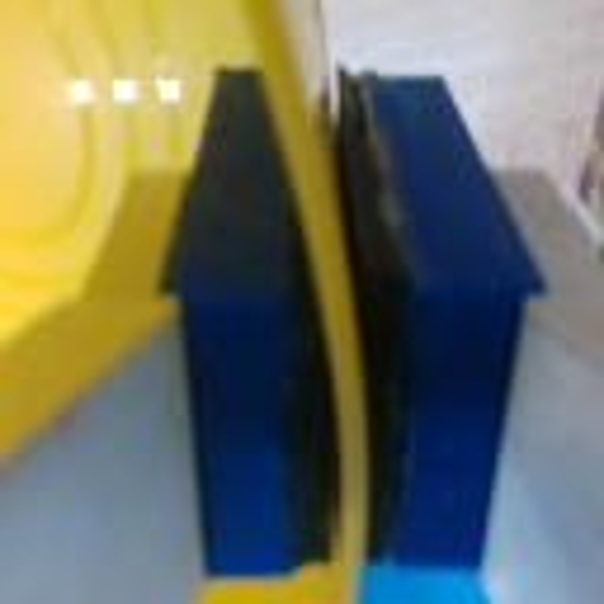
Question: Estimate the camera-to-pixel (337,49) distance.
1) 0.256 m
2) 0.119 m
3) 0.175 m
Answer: 3) 0.175 m

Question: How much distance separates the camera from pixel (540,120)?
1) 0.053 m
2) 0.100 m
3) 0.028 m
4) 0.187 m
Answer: 4) 0.187 m

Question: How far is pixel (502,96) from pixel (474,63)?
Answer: 0.013 m

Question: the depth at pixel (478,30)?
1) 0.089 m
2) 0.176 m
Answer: 2) 0.176 m

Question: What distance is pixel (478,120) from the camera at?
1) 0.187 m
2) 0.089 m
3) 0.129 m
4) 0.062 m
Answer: 1) 0.187 m

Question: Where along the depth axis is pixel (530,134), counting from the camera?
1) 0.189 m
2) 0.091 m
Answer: 1) 0.189 m

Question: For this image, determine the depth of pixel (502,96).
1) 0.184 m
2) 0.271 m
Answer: 1) 0.184 m

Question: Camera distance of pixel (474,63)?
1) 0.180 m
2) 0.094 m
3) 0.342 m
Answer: 1) 0.180 m

